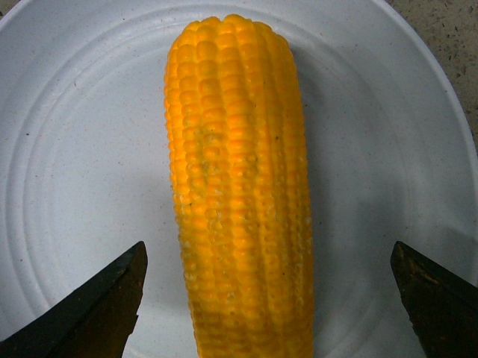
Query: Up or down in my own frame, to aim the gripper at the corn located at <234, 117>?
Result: Go up.
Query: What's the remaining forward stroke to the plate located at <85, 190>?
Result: Close to 4 centimeters.
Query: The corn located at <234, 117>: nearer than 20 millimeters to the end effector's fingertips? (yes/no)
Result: No.
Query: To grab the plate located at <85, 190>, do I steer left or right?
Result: Left.
